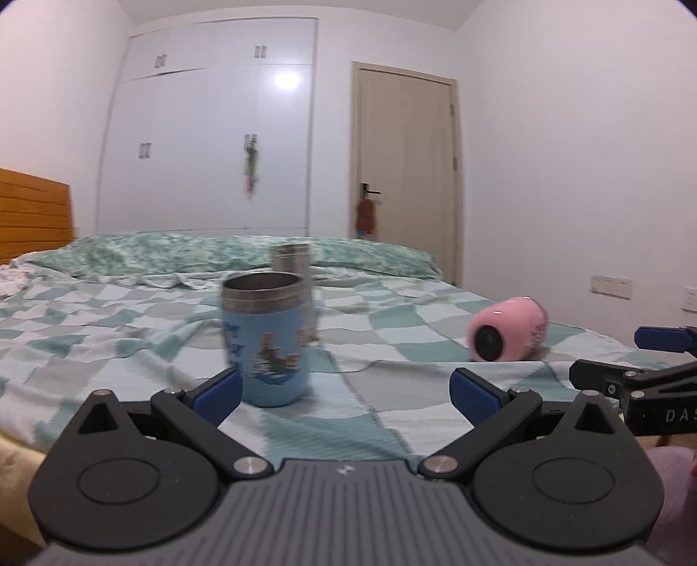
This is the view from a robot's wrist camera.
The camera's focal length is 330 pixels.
In this picture, how far from the camera is the surface at (x=334, y=331)?
55 cm.

What depth does the camera see the surface at (x=453, y=300) at?
74 cm.

Checking: how far is the surface at (x=100, y=348) from my camera right now?
34 cm.

Judging by depth only, is the surface at (x=456, y=255) nearer to the viewer than the surface at (x=212, y=118)?
No.

How much distance separates the camera from the surface at (x=444, y=99)?
231 cm.

Estimate how far from the lens the surface at (x=251, y=222) is.
220 cm.

